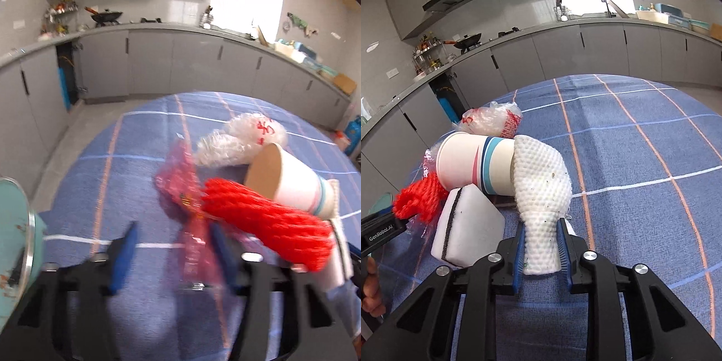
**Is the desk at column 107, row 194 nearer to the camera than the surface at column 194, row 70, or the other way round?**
desk at column 107, row 194

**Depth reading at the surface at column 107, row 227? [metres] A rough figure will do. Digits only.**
0.12

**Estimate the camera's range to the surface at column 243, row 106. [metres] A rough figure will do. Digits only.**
0.30

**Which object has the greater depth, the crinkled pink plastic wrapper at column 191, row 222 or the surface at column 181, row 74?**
surface at column 181, row 74

